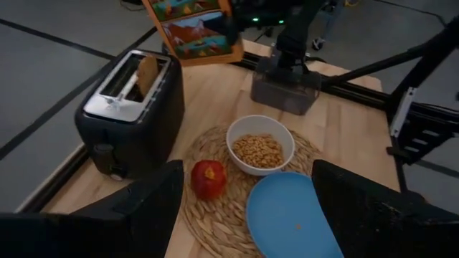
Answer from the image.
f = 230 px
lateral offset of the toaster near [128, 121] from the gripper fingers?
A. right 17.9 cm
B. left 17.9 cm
B
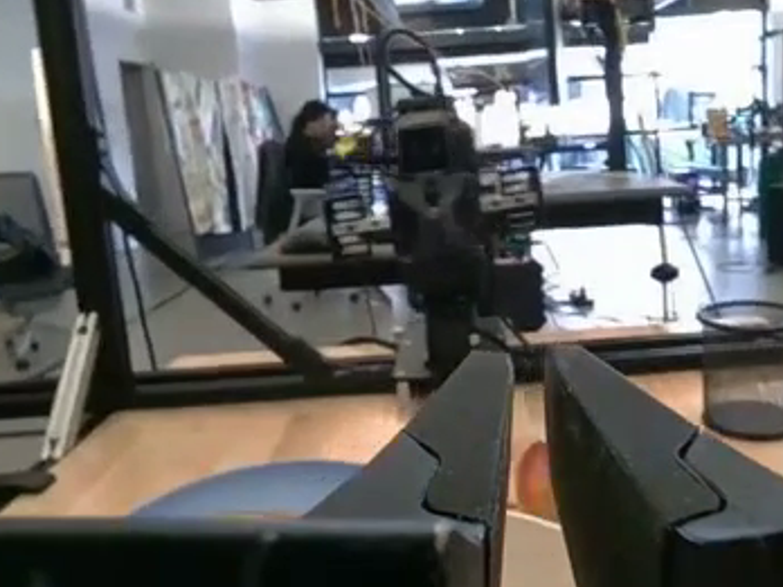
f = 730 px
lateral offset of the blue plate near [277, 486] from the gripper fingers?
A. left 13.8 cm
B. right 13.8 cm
A
